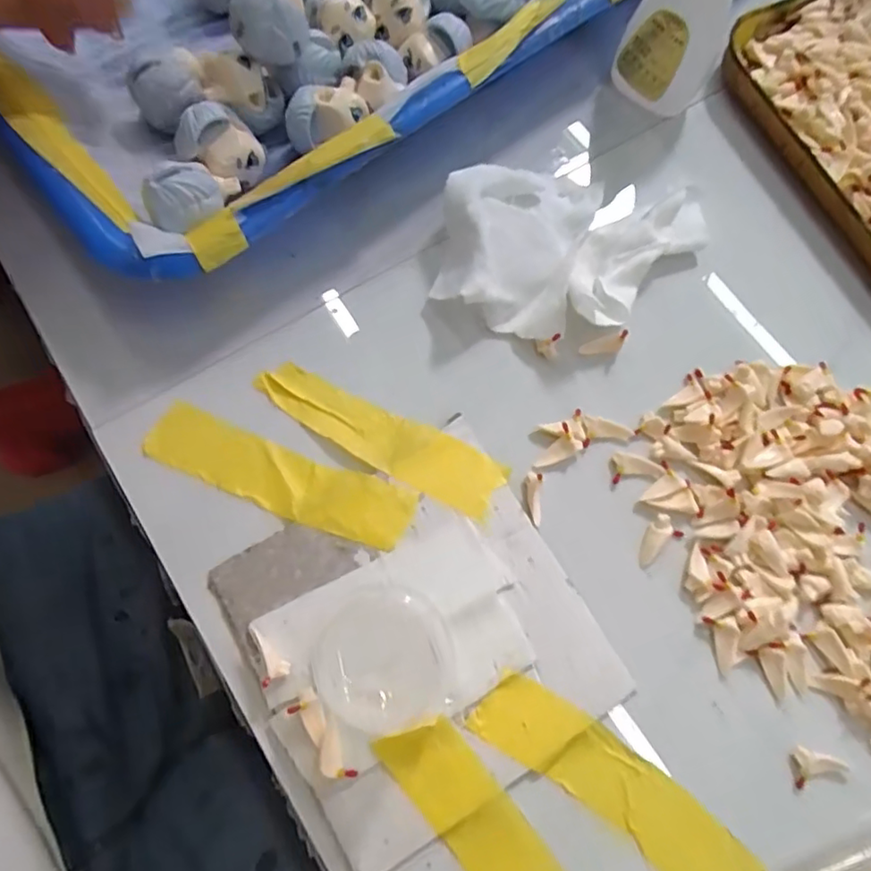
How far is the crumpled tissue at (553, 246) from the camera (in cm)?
20.5
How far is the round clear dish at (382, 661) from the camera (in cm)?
16.8
